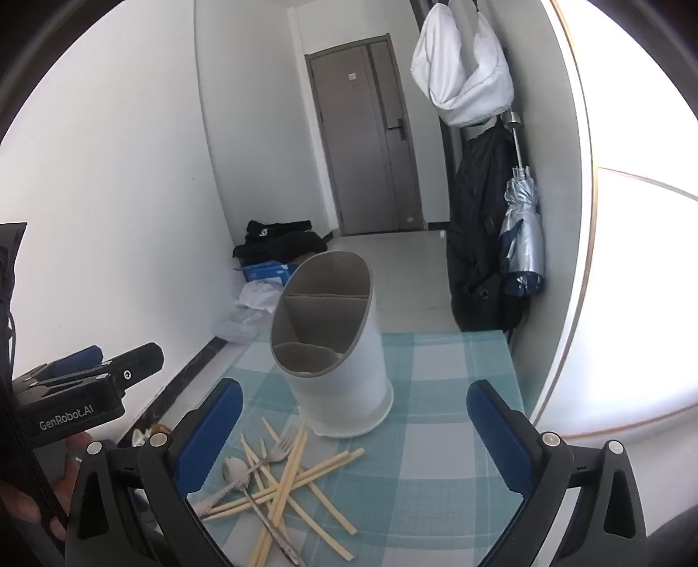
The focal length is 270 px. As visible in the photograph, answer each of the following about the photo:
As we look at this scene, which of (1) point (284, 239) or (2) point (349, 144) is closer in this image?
(1) point (284, 239)

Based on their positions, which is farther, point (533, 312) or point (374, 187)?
point (374, 187)

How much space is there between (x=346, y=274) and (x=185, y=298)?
107.8cm

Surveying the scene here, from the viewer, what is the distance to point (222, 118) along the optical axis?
1.139m

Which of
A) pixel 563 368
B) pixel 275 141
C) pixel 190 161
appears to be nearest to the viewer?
pixel 563 368

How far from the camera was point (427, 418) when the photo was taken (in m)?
0.277

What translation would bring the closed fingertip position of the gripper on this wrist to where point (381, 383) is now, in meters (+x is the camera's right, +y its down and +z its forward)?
(0.026, 0.047, 0.144)

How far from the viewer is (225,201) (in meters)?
1.278

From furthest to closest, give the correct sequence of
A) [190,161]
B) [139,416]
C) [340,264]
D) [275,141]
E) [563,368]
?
[275,141], [190,161], [139,416], [563,368], [340,264]

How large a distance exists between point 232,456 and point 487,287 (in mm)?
488

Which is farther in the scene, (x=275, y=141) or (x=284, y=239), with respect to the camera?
(x=275, y=141)

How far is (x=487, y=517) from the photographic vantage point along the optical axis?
0.515 ft

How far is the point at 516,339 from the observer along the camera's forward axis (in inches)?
22.37

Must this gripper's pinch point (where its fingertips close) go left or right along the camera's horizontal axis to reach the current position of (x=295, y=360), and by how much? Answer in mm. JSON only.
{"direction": "left", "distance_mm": 59}

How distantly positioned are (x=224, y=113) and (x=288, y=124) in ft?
2.487

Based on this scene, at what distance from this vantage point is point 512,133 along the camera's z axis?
0.360 m

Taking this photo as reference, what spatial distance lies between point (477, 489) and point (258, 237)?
1407 mm

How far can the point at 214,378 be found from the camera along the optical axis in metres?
1.033

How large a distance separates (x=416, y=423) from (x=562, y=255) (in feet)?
1.017

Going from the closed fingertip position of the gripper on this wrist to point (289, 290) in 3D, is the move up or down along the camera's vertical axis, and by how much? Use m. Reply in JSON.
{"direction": "up", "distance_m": 0.051}

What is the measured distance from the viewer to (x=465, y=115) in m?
0.357

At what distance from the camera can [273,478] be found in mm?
228

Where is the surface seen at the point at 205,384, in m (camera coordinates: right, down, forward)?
(-0.656, 0.352, 1.003)

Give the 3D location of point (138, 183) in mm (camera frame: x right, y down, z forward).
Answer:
(-889, -493, 750)

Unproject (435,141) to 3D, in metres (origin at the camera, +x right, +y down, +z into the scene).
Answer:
(0.688, -1.409, 1.962)

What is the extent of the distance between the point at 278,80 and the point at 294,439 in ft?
7.937

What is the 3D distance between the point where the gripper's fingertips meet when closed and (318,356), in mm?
118
